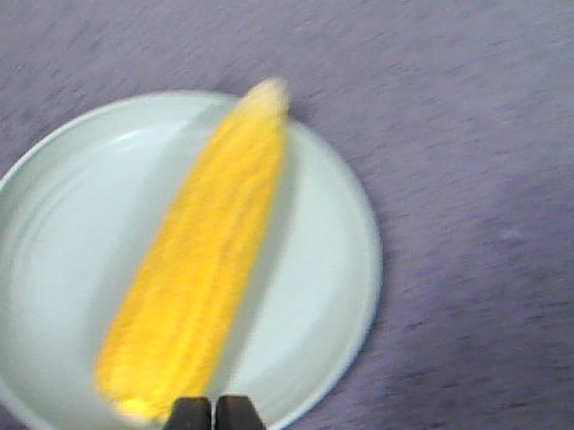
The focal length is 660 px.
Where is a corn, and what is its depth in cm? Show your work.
Pixel: (163, 344)
Edges: (159, 228), (249, 270)
Span in pixels = sqrt((249 - 159)**2 + (270 - 228)**2) = 99 px
Physical span ~ 4.5 cm
Depth = focal length * physical span / span in pixels = 660 * 4.5 / 99 = 30.0 cm
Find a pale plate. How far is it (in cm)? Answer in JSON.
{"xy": [68, 225], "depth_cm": 34.7}
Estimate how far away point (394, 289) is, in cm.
34.0
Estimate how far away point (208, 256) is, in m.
0.290
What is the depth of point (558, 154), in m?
0.378
